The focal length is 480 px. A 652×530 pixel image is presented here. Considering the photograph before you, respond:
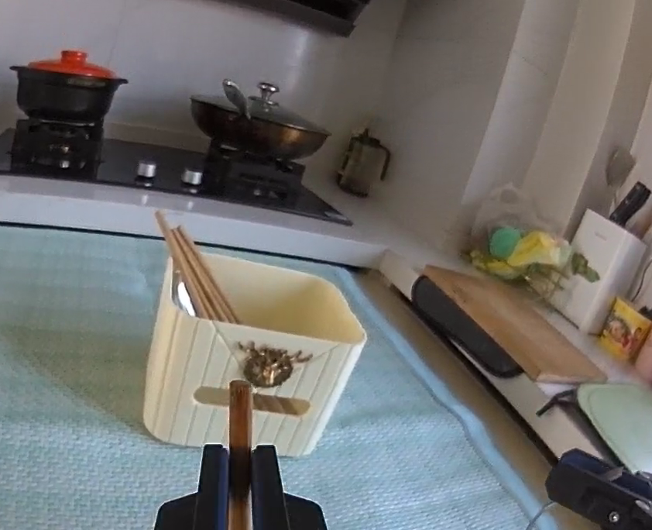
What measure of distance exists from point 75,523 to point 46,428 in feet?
0.296

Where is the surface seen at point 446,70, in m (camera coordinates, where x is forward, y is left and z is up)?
(1.140, -0.324, 0.503)

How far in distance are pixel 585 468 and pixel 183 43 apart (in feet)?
4.055

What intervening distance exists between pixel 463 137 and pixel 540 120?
0.216 metres

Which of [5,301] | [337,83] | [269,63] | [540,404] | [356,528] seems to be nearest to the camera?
[356,528]

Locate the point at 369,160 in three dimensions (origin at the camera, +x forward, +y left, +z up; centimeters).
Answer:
(132.5, -12.8, 29.5)

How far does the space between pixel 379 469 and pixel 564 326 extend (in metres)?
0.672

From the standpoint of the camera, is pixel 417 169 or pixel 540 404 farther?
pixel 417 169

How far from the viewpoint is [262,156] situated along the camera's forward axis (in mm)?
967

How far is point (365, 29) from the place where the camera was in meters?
1.299

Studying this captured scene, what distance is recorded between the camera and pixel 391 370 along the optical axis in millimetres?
610

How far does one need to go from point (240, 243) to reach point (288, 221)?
109mm

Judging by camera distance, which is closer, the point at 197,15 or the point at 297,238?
the point at 297,238

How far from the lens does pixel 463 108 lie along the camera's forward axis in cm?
108.2

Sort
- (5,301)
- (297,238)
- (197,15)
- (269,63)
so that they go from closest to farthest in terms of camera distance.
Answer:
1. (5,301)
2. (297,238)
3. (197,15)
4. (269,63)

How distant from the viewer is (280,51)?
4.038 feet

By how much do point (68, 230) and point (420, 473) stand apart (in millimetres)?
588

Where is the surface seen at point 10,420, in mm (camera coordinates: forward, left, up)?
(300, 245, -117)

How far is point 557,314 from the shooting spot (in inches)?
38.94

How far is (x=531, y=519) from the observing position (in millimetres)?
421

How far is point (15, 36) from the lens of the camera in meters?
0.904

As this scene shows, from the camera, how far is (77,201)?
63.7 cm

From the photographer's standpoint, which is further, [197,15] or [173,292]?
[197,15]
